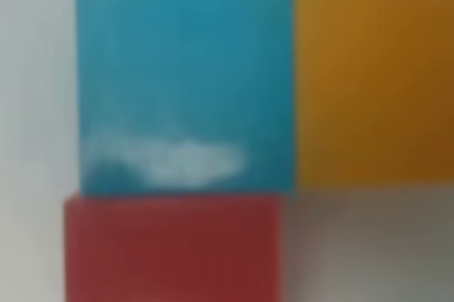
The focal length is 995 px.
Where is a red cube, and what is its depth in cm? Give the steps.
Location: (172, 299)
Edge pixels: (67, 301), (281, 299)
Apparent size = √((281 - 67)² + (301 - 299)²) = 214 px
Physical size ≈ 3.9 cm
Distance from the camera = focal length · physical size / apparent size = 995 · 3.9 / 214 = 18.1 cm
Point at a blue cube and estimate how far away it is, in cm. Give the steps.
Location: (187, 89)
Edge pixels: (78, 89), (293, 85)
Apparent size = √((293 - 78)² + (89 - 85)²) = 215 px
Physical size ≈ 3.9 cm
Distance from the camera = focal length · physical size / apparent size = 995 · 3.9 / 215 = 18.0 cm
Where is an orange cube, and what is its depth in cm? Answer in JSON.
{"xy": [403, 79], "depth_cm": 18.3}
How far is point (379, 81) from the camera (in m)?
0.183
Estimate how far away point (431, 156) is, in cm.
18.4
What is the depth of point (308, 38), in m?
0.184
